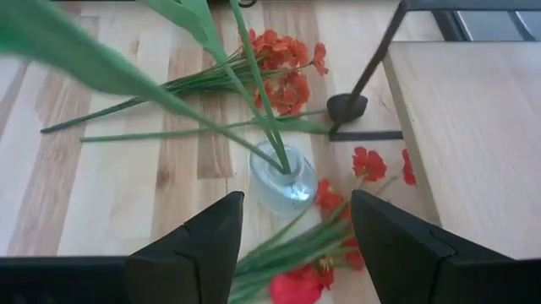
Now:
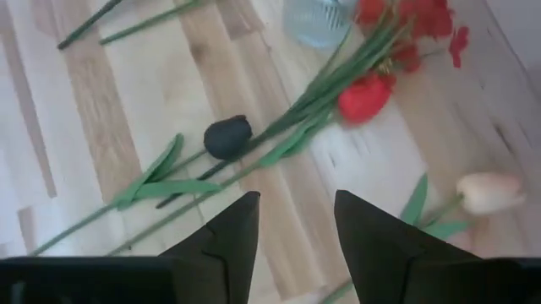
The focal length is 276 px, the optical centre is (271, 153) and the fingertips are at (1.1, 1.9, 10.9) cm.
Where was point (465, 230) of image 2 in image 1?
out of view
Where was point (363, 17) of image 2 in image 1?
[322, 202]
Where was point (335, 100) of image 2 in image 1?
[269, 280]
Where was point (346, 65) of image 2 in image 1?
[292, 245]
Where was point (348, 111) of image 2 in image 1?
[277, 300]
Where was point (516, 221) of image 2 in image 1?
out of view
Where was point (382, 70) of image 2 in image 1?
[322, 266]
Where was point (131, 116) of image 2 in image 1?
[69, 219]
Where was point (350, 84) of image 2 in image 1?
[285, 272]
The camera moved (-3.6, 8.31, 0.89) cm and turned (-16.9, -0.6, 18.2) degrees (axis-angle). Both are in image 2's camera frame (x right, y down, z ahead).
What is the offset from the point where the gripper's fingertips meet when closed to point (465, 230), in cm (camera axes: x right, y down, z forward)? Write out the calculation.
Match in image 1: out of view, so can't triangulate
Estimated depth ≈ 25.1 cm
Right of the camera ≈ 17.9 cm
Down from the camera ≈ 7.1 cm
From the fingertips = (right, down, depth) - fingertips = (17.9, 7.1, 25.1) - (1.1, 1.9, 10.9) = (16.8, 5.2, 14.2) cm
Would closing now pinch that exact spot? no
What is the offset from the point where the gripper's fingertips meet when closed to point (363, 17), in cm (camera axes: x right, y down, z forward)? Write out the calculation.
Match in image 1: (322, 202)
Lens distortion: small
With the camera's turn undone = (322, 202) rotated by (16.9, 0.6, -18.2) degrees = (325, 102)
Parallax in y = 102 - 17 = 85 px
Pixels from centre = 102 - 153 = -51 px
Depth = (focal length · move down - pixels from centre · move ahead) / parallax = (276 · 8.31 - (-51) · 0.89) / 85 = (2293.56 - (-45.39)) / 85 = 2338.95 / 85 = 27.5 cm
Right of the camera ≈ 9.3 cm
Down from the camera ≈ -13.7 cm
From the fingertips = (right, down, depth) - fingertips = (9.3, -13.7, 27.5) - (1.1, 1.9, 10.9) = (8.2, -15.6, 16.6) cm
Would closing now pinch that exact spot? no
